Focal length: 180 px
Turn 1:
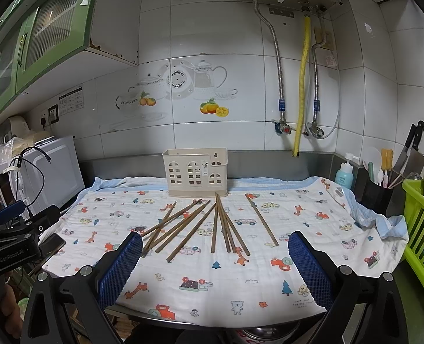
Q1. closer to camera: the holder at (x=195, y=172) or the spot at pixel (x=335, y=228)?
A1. The spot at pixel (x=335, y=228)

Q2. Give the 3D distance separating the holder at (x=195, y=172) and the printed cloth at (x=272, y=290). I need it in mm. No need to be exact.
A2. 386 mm

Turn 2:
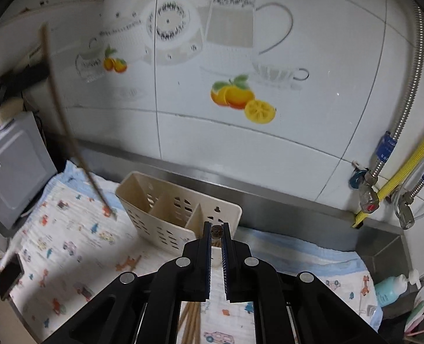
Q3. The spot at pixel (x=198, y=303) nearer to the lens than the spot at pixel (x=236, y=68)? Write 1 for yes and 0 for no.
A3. 0

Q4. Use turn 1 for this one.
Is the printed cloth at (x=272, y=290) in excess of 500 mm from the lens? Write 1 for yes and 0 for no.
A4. 0

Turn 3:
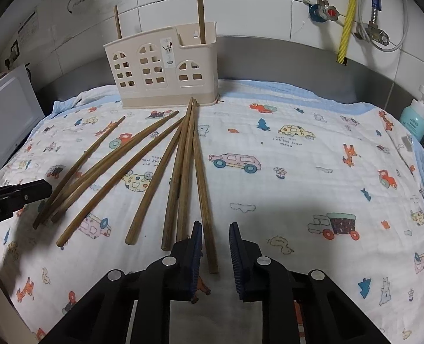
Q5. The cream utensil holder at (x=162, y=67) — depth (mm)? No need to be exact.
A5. 242 mm

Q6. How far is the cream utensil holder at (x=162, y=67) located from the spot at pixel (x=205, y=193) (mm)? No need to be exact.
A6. 214 mm

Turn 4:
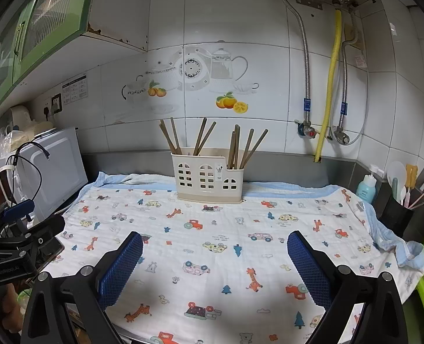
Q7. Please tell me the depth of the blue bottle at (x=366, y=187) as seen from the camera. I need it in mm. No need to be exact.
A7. 399 mm

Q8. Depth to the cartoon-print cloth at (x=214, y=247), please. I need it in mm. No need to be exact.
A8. 357 mm

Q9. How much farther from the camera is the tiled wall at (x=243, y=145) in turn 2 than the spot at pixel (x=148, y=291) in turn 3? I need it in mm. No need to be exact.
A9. 241 mm

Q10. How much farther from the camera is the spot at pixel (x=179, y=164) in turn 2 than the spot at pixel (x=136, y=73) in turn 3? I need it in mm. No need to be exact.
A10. 114 mm

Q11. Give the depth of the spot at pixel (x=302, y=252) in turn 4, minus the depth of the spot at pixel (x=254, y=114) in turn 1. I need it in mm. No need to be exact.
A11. -523 mm

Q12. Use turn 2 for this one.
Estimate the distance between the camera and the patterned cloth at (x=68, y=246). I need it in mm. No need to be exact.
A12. 295 mm

